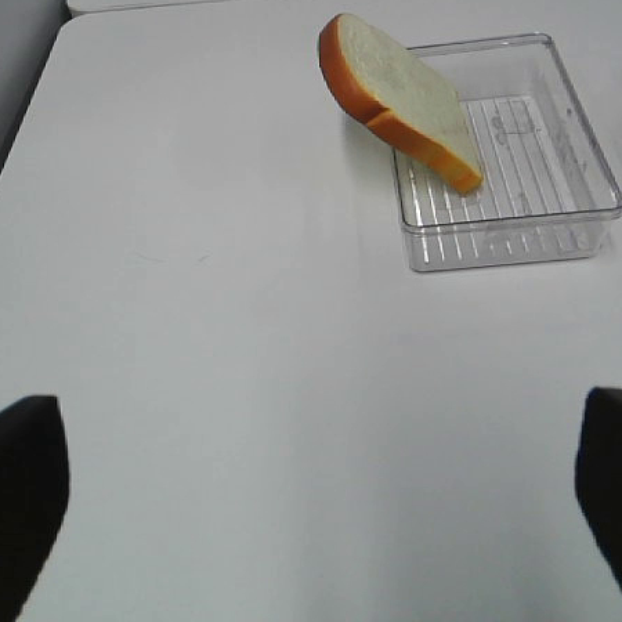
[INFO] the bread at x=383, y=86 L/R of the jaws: right
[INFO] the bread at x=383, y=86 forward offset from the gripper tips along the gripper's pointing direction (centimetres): 35.0
